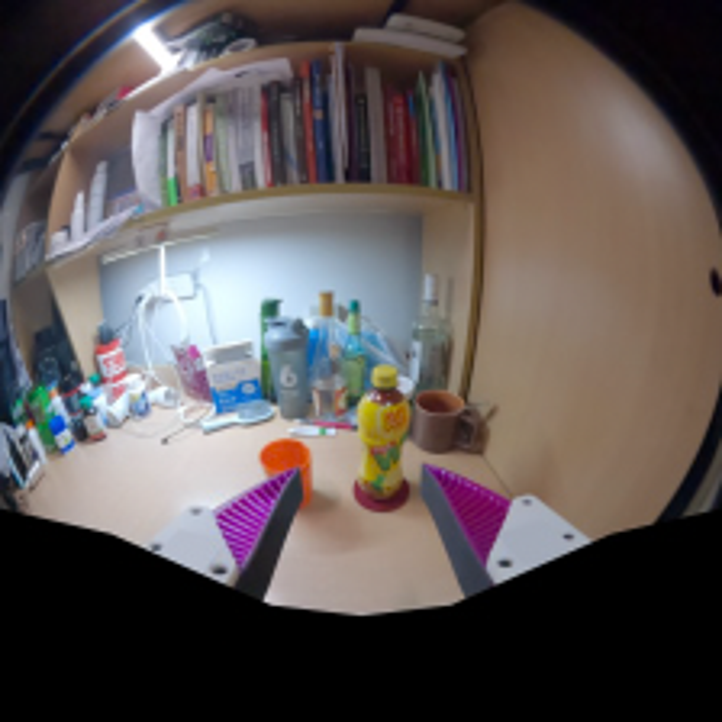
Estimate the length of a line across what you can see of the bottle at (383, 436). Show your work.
Physical size ≈ 5.8 cm
Edges: (359, 436), (404, 436)
Apparent size = 404 − 359 = 45 px
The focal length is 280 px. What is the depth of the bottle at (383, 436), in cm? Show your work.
Distance = focal length × physical size ÷ apparent size = 280 × 5.8 ÷ 45 = 36.1 cm
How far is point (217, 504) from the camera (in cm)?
37.0
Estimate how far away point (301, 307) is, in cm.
81.4
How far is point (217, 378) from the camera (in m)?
0.58
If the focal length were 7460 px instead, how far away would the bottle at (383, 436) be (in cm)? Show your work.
Distance = focal length × physical size ÷ apparent size = 7460 × 5.8 ÷ 45 = 961.5 cm
